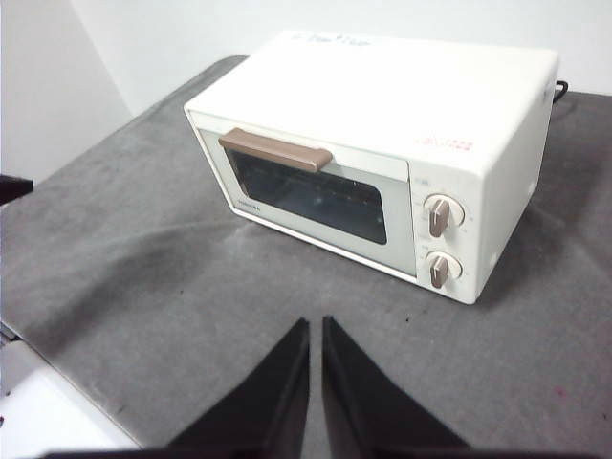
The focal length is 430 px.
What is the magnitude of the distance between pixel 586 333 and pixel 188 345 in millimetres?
438

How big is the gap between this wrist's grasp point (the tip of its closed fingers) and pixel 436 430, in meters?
0.057

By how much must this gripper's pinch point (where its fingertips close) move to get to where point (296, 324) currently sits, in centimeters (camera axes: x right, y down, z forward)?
(-0.6, -0.2, 0.2)

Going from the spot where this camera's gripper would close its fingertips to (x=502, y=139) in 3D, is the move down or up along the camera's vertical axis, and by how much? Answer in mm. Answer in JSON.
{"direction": "up", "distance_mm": 104}

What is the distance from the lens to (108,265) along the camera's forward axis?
0.656m

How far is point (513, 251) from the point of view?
0.527m

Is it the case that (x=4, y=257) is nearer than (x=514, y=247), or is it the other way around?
(x=514, y=247)

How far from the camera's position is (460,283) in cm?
44.1

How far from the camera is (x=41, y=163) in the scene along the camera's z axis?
1.396 m

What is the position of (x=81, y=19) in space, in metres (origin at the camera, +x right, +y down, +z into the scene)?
(-0.730, -0.657, 1.360)

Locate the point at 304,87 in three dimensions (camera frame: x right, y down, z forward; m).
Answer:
(-0.011, -0.162, 0.495)

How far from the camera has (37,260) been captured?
698 mm

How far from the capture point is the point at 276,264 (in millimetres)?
591

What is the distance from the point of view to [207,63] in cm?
118.0

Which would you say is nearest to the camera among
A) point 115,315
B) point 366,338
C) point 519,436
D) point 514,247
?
point 519,436

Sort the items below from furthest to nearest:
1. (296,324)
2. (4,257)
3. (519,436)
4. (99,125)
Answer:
1. (99,125)
2. (4,257)
3. (519,436)
4. (296,324)

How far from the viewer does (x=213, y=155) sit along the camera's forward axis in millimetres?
580

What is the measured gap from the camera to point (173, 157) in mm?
841

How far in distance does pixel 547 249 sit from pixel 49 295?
0.681 metres

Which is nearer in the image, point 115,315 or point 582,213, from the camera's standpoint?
point 582,213

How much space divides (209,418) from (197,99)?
50.9 cm

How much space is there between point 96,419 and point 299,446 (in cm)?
47.3

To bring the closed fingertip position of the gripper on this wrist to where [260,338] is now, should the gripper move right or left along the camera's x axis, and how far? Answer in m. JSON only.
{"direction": "left", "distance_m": 0.064}

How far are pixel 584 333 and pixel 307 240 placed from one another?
33.2 cm

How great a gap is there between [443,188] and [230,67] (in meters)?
0.874

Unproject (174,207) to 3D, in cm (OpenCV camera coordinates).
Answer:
(-23.4, -3.6, 72.7)

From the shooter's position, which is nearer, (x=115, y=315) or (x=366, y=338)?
(x=366, y=338)
